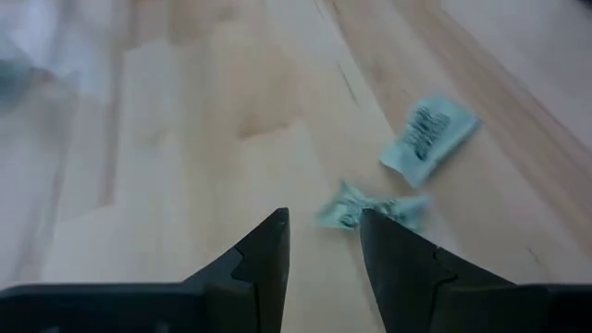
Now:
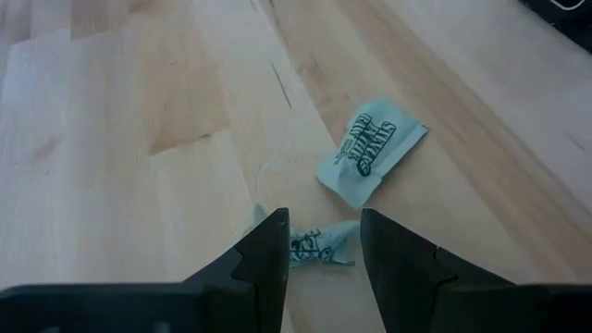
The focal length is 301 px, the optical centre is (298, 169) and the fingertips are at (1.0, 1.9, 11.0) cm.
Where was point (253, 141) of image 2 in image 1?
[325, 130]
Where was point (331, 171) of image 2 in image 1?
[393, 155]
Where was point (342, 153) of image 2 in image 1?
[402, 139]
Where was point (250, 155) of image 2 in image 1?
[323, 141]
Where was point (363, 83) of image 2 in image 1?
[420, 81]
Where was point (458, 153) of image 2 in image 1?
[508, 142]
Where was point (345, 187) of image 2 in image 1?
[405, 168]
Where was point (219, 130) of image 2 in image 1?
[296, 121]
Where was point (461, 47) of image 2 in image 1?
[517, 48]
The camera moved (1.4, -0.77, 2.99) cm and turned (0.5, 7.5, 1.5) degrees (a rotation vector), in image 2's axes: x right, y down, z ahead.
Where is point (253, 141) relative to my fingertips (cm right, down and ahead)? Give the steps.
In image 1: (325, 130)
Lens distortion: small
With the camera's turn undone = (325, 130) rotated by (-0.5, -7.5, -1.5) degrees = (285, 133)
Disparity in x = 285 - 253 = 32 px
Pixels from centre = 285 - 298 = -13 px
Depth = (focal length * move right - pixels from centre * move ahead) / disparity = (301 * 1.4 - (-13) * 2.99) / 32 = (421.4 - (-38.87)) / 32 = 460.27 / 32 = 14.4 cm
Right of the camera = (x - centre x) * depth / focal length = (253 - 298) * 14.4 / 301 = -2.2 cm
Down from the camera = (y - centre y) * depth / focal length = (141 - 169) * 14.4 / 301 = -1.3 cm
Offset = (right, down, depth) - fingertips = (-2.2, -1.3, 14.4) - (1.0, 1.9, 11.0) = (-3.2, -3.2, 3.4) cm
Between the fingers? no
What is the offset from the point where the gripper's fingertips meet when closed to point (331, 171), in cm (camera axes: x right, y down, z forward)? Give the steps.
In image 1: (393, 155)
Lens distortion: small
With the camera's turn undone = (393, 155) rotated by (-0.5, -7.5, -1.5) degrees = (351, 156)
Disparity in x = 351 - 331 = 20 px
Pixels from centre = 351 - 298 = 53 px
Depth = (focal length * move right - pixels from centre * move ahead) / disparity = (301 * 1.4 - 53 * 2.99) / 20 = (421.4 - 158.47) / 20 = 262.93 / 20 = 13.1 cm
Right of the camera = (x - centre x) * depth / focal length = (331 - 298) * 13.1 / 301 = 1.4 cm
Down from the camera = (y - centre y) * depth / focal length = (171 - 169) * 13.1 / 301 = 0.1 cm
Offset = (right, down, depth) - fingertips = (1.4, 0.1, 13.1) - (1.0, 1.9, 11.0) = (0.4, -1.8, 2.1) cm
Between the fingers? no
